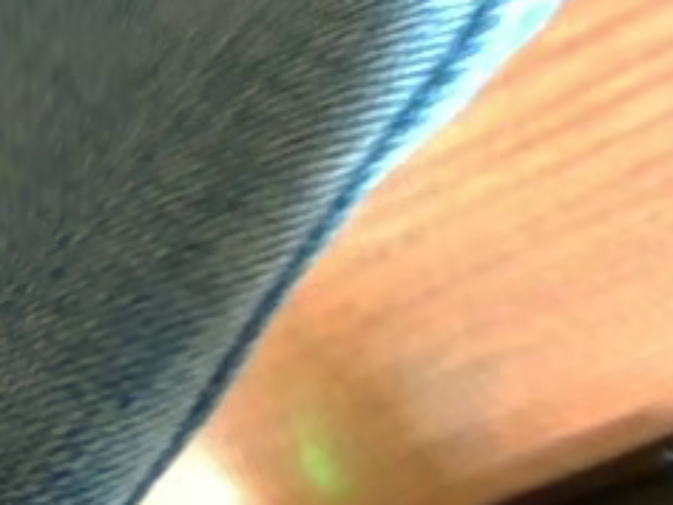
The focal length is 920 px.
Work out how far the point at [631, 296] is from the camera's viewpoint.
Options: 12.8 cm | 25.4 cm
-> 25.4 cm
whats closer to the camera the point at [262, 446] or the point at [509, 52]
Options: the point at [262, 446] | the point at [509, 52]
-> the point at [509, 52]
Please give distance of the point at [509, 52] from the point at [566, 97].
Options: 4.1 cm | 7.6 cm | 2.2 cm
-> 2.2 cm
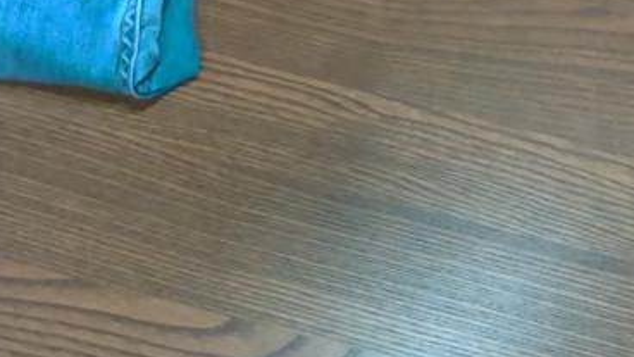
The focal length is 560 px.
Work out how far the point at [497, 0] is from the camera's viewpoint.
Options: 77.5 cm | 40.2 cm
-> 40.2 cm
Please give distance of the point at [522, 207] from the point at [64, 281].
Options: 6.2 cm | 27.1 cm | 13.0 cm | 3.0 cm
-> 27.1 cm
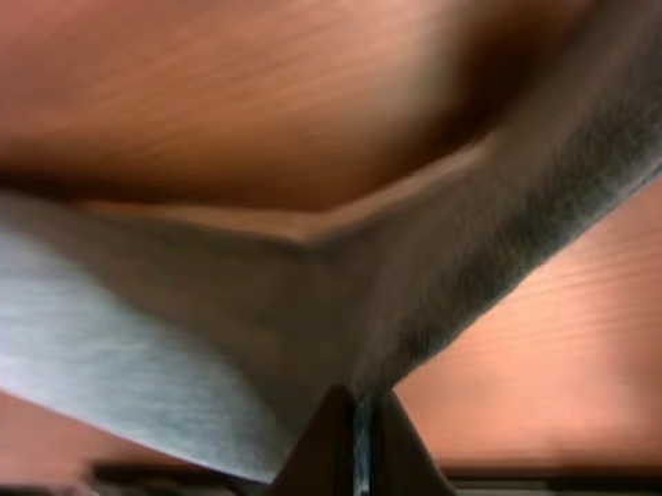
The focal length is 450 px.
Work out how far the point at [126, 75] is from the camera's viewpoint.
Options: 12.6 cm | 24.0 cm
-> 24.0 cm
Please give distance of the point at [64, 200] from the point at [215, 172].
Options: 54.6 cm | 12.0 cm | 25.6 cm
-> 12.0 cm
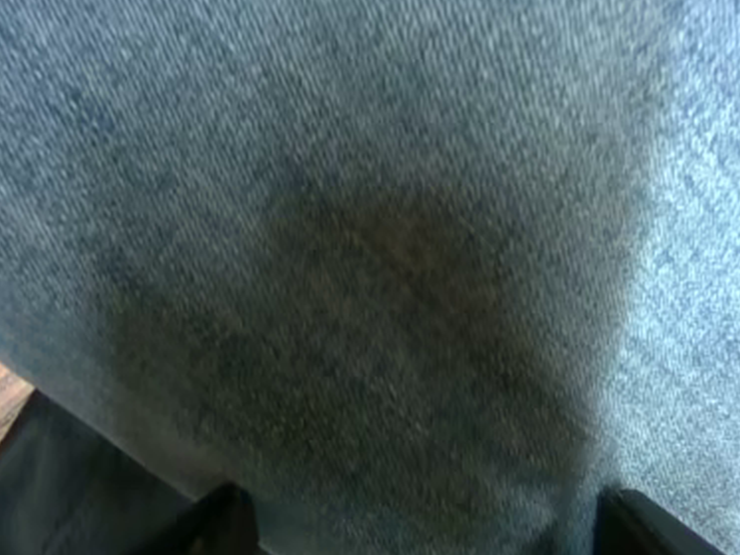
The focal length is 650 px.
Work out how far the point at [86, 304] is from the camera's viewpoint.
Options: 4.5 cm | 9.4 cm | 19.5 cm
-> 9.4 cm
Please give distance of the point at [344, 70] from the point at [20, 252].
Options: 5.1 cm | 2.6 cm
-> 5.1 cm
